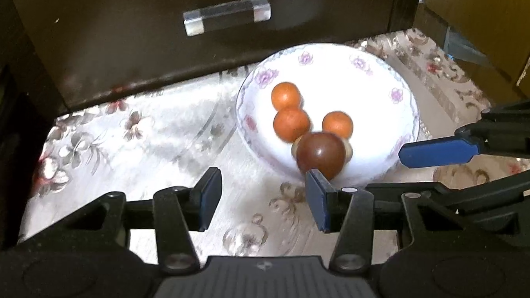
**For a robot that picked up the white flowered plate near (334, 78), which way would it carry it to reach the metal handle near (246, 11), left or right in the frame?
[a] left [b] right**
a

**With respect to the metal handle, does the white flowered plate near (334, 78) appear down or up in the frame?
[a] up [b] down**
b

